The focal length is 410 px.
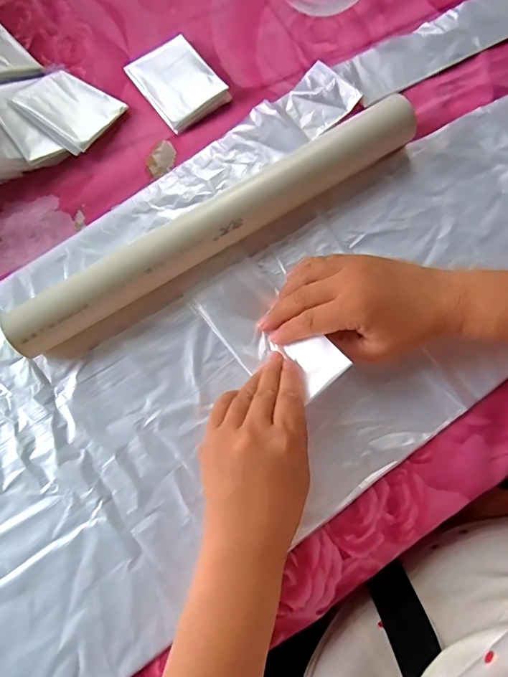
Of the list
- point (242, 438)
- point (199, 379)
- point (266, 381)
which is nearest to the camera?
point (242, 438)

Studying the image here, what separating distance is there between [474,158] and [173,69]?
10.93 inches

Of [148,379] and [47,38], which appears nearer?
[148,379]

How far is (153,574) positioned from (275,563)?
104mm

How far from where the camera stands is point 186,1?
0.41 metres

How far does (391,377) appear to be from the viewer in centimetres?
32.0

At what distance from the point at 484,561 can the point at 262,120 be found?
395 mm

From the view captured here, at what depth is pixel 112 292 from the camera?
31.1 cm

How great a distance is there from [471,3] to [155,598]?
568 millimetres

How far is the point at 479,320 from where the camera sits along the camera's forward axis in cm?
27.3

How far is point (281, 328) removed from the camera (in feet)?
1.03

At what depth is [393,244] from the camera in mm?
343

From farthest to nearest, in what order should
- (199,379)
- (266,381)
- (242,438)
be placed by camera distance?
(199,379) → (266,381) → (242,438)

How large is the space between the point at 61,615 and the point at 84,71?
0.46 metres

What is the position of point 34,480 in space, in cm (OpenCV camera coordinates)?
(-16.5, 10.7, 31.2)

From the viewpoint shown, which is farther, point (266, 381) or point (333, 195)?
point (333, 195)

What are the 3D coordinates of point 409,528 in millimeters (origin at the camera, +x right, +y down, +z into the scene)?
(112, 137, 298)

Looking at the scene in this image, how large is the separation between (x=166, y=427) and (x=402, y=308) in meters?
0.19

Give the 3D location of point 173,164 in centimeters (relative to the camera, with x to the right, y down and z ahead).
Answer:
(-7.2, -15.5, 36.8)

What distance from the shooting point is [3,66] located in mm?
368

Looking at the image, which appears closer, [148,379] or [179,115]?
[148,379]

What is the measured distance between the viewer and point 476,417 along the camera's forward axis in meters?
0.31

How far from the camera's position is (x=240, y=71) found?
386 mm
